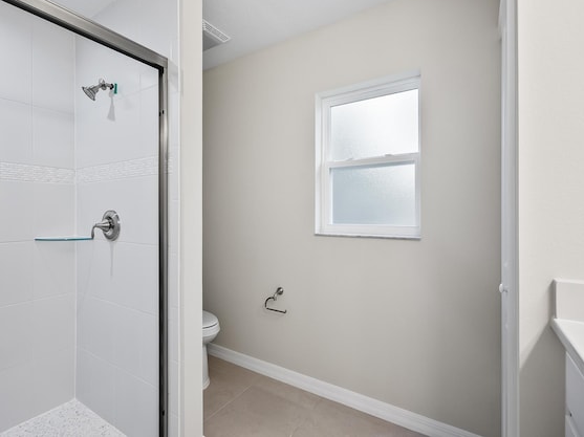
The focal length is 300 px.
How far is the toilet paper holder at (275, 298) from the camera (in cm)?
226.5
